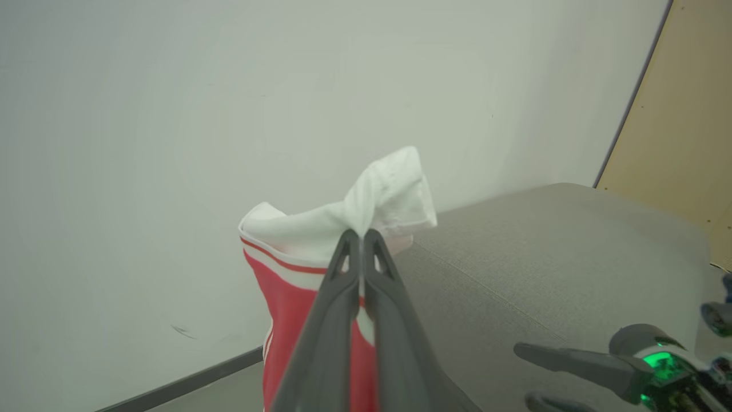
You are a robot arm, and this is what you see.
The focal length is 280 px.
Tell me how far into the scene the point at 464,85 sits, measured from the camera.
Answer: It's 26.8 in away.
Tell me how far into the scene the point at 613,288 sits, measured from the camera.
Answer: It's 18.3 in away.
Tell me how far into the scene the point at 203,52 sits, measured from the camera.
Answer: It's 14.6 in away.
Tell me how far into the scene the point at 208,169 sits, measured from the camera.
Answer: It's 17.0 in away.
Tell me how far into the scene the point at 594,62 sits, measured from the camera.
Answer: It's 41.0 in away.
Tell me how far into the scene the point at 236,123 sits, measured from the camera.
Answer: It's 17.0 in away.
